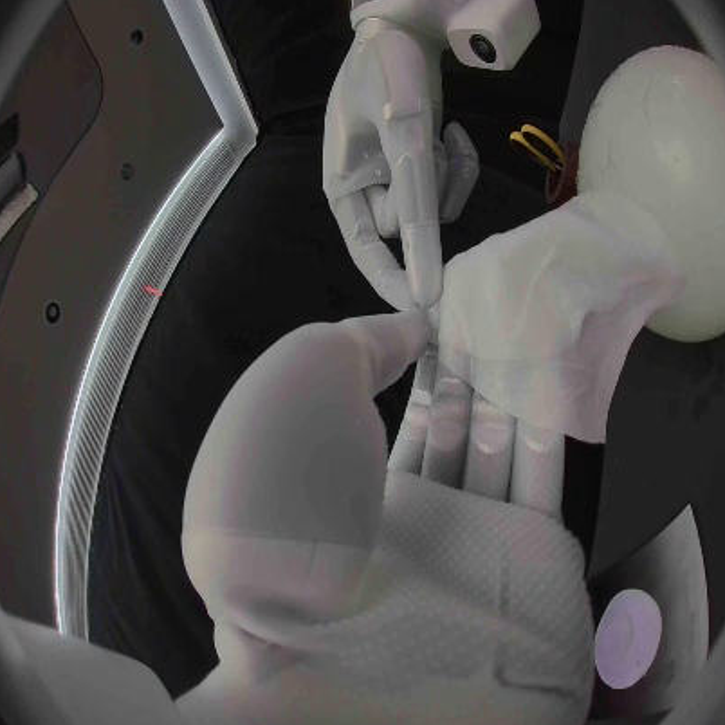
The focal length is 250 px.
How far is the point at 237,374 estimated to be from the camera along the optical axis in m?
0.782

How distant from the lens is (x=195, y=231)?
3.532 feet

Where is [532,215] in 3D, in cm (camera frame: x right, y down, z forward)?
(60.0, -41.8, 68.1)

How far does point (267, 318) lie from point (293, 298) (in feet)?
0.352

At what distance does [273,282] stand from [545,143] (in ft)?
2.806

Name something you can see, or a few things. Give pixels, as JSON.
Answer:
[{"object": "whitish balloon", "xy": [684, 195]}, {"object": "sheet", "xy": [550, 323]}]

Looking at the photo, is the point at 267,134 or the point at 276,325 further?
the point at 267,134

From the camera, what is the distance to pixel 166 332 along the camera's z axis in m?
0.948

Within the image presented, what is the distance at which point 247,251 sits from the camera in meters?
0.934

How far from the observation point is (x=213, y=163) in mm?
1023

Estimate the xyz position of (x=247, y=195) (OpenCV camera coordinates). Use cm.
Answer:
(-57.7, -66.4, 104.6)

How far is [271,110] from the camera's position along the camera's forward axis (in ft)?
3.476

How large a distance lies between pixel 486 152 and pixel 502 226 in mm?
310

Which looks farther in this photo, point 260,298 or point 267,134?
point 267,134

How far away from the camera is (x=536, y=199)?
69.2 centimetres

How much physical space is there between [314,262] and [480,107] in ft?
2.665

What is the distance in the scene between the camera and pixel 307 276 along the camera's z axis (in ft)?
2.695
